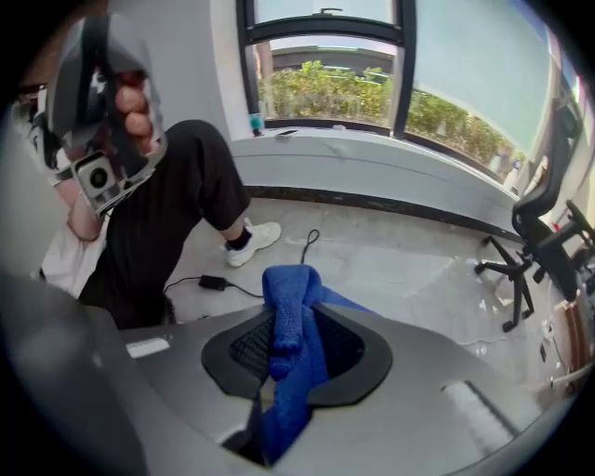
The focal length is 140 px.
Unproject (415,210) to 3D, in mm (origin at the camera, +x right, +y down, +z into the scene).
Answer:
(712, -146, 722)

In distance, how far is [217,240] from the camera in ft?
2.214

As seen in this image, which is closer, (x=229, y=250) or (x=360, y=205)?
(x=229, y=250)

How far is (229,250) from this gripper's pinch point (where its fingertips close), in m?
0.500

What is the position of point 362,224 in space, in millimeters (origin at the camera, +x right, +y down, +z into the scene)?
(333, -52, 718)

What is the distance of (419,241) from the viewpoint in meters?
0.630

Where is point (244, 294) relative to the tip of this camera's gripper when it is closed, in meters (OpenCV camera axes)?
(-0.204, 0.178, 0.388)

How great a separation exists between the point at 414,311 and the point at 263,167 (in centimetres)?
99.2

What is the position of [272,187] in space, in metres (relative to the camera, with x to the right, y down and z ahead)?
(-0.166, -0.286, 0.824)

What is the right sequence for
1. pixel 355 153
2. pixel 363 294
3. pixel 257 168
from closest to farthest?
pixel 363 294 < pixel 355 153 < pixel 257 168

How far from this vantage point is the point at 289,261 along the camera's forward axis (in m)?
0.593

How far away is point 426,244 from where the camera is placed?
61.2cm

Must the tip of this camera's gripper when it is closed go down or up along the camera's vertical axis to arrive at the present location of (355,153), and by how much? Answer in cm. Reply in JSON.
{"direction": "up", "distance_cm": 43.4}

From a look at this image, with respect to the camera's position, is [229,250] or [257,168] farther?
[257,168]

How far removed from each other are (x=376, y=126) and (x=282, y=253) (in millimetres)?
909

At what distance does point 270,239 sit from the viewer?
658mm

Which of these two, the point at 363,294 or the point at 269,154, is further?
the point at 269,154

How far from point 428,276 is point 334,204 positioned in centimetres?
63.1

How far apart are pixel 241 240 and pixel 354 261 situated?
1.564 feet

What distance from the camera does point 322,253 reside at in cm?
61.4

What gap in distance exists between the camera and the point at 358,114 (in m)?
0.671

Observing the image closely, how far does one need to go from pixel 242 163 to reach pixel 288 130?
0.321m

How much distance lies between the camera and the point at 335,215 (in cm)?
77.0

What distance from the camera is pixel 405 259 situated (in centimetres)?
56.7

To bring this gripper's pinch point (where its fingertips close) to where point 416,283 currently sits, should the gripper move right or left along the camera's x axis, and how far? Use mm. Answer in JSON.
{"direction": "right", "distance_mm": 515}

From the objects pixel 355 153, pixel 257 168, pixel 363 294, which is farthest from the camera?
pixel 257 168

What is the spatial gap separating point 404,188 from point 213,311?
3.523 ft
